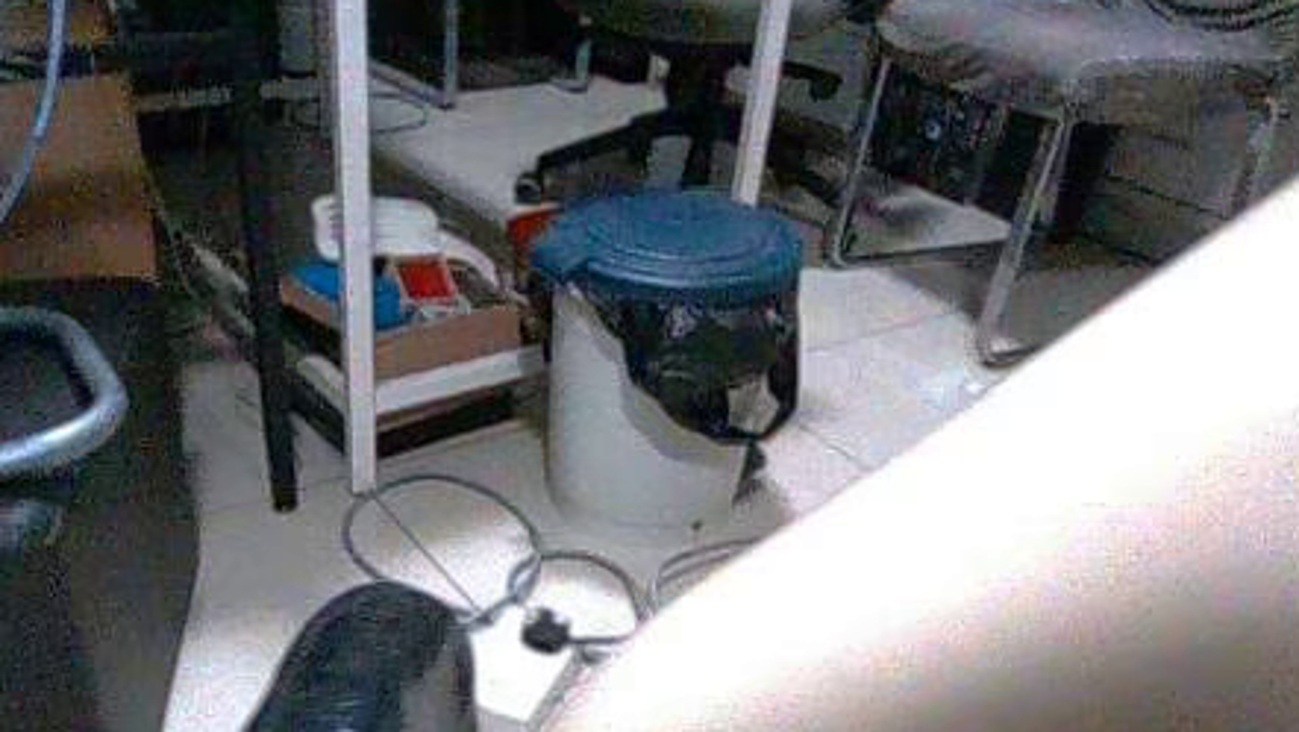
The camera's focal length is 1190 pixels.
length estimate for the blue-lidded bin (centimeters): 33.1
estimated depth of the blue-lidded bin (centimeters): 106.4
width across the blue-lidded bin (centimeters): 23.6
